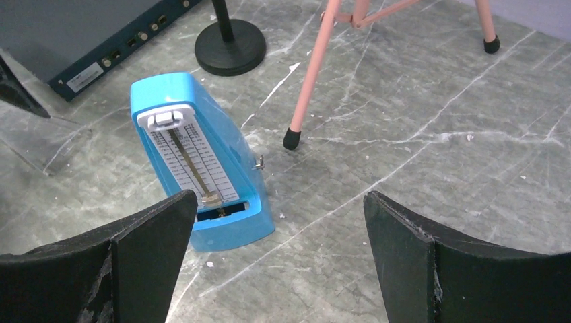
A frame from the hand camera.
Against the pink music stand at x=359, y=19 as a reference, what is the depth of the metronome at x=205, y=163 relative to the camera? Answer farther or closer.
closer
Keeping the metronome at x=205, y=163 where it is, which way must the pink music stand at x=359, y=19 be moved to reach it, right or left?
left
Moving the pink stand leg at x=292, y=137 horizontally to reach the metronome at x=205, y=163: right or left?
left
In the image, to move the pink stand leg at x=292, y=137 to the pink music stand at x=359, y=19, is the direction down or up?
up
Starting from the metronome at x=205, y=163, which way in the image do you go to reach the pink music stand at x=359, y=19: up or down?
up
